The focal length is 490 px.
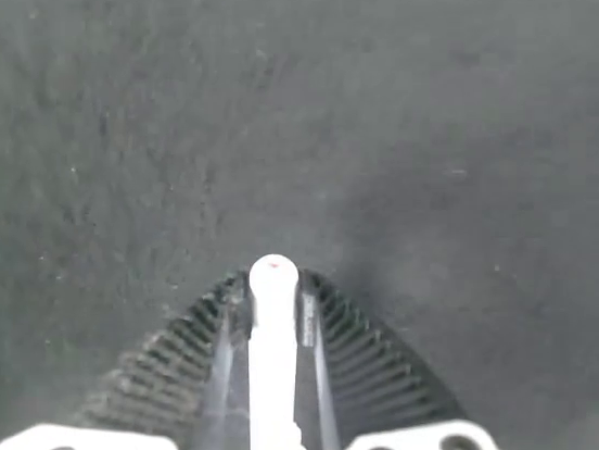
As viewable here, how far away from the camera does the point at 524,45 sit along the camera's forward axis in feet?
0.438

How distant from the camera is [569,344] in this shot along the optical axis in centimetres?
17.3

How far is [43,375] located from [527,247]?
17.9 cm

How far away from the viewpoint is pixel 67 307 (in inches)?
6.89

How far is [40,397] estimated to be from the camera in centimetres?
19.3

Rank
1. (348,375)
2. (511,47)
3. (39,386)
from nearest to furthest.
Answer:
(348,375), (511,47), (39,386)

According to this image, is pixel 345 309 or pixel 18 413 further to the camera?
pixel 18 413

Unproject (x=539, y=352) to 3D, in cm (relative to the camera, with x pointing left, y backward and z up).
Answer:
(-8.5, -17.5, -4.5)

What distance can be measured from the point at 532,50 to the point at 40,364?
0.195m

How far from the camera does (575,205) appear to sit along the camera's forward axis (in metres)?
0.152

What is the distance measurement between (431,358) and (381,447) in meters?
0.108

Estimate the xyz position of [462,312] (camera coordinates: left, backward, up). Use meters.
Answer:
(-0.056, -0.169, -0.030)

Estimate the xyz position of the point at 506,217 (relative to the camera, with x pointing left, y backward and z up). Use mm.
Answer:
(-65, -154, 2)

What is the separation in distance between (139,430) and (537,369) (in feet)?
0.487

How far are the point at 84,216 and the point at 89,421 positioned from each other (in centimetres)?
9.1

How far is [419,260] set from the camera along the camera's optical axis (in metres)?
0.162

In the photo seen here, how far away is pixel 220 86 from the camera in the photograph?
14.1cm

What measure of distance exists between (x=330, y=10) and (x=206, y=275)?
0.300ft

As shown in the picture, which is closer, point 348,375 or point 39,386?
point 348,375

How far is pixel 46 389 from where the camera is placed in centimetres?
19.1

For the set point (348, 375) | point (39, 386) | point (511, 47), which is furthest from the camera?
point (39, 386)

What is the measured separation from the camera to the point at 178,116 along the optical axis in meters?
0.145

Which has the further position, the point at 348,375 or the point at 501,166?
the point at 501,166
